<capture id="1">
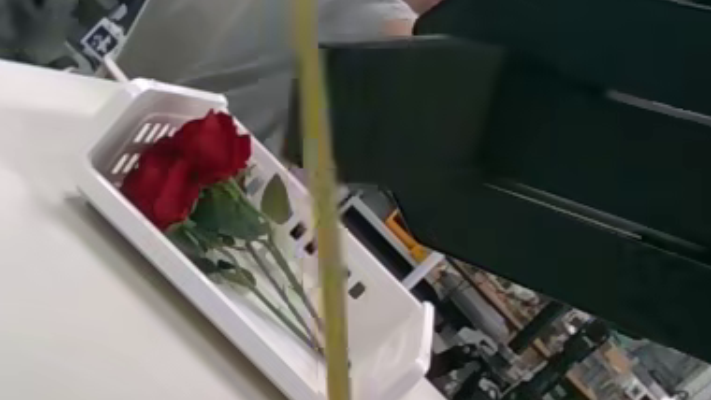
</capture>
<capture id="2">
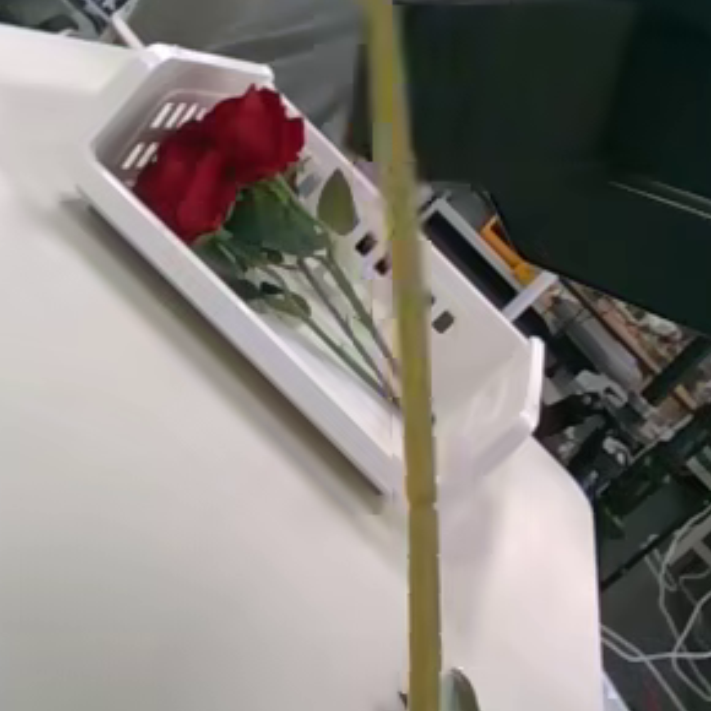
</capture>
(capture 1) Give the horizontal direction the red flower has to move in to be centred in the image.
Right.

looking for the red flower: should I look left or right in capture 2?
Left.

